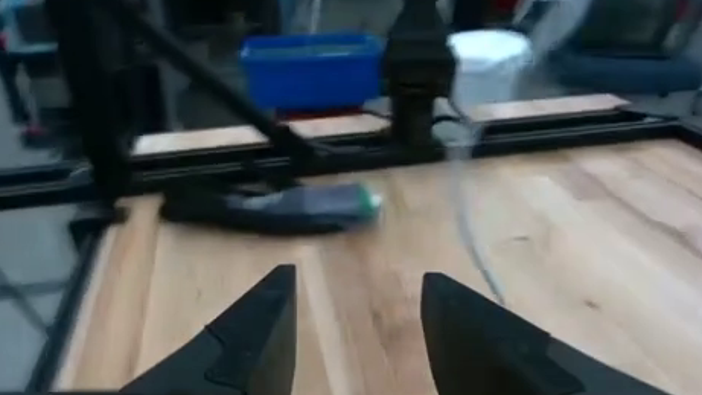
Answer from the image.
At what distance from the camera does the spot at x=408, y=249 appear?
(A) 37.7 inches
(B) 8.8 inches
(C) 18.3 inches
C
i need the depth for the spot at x=428, y=195
(A) 13.0 inches
(B) 21.7 inches
B
Guess how far the spot at x=89, y=215 is from the lens.
(A) 37.0 inches
(B) 19.4 inches
(C) 10.2 inches
B
whether the spot at x=410, y=29 is farther from the viewer than the spot at x=226, y=366
(A) No
(B) Yes
B
Distance of the spot at x=410, y=29 relative to the spot at x=226, y=366?
(A) 77.6 inches
(B) 21.1 inches
(C) 40.5 inches
(D) 11.0 inches
B
